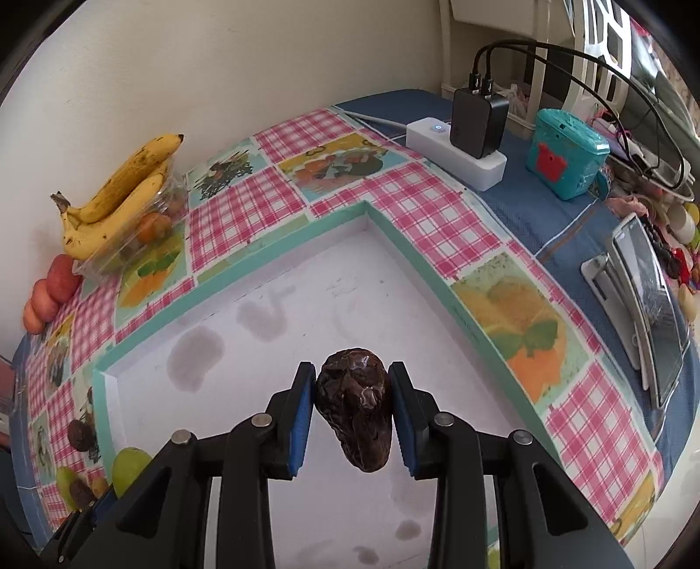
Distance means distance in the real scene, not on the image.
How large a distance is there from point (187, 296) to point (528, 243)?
0.276 meters

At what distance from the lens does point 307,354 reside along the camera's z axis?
0.553ft

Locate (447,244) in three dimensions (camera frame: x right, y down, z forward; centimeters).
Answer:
(7.7, -4.4, 19.7)

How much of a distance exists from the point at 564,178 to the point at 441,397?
0.838ft

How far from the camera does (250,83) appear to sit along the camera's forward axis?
0.280 m

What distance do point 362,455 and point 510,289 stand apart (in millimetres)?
154

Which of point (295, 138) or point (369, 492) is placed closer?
point (369, 492)

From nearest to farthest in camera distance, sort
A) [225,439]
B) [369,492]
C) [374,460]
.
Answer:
1. [225,439]
2. [374,460]
3. [369,492]

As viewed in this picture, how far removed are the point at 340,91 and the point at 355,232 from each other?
1.082 ft

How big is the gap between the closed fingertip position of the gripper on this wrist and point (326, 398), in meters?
0.033

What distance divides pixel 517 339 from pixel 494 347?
4.8 centimetres

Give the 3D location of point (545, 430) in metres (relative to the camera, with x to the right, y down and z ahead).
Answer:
(0.103, 0.068, 0.100)

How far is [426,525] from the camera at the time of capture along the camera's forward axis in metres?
0.109

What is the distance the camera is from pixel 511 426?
0.415 feet

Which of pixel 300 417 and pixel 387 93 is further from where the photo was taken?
pixel 387 93

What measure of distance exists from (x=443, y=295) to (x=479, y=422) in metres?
0.080

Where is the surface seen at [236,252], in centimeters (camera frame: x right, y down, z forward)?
(-9.7, -4.1, 21.5)

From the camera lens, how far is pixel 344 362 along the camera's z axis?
0.330ft

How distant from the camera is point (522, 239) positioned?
0.623ft

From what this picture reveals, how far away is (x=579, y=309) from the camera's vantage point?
15.3 centimetres

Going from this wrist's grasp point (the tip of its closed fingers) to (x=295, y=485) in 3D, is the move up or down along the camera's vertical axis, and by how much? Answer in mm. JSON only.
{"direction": "down", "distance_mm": 74}

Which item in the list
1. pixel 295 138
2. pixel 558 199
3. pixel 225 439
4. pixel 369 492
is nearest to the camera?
pixel 225 439

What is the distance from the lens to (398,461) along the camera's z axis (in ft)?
0.430

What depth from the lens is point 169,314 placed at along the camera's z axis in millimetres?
173

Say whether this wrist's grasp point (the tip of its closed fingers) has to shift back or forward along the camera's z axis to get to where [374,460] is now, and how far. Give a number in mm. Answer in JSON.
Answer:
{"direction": "back", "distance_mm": 35}

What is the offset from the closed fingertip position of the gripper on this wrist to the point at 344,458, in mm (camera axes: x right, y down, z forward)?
(-4, 55, 7)
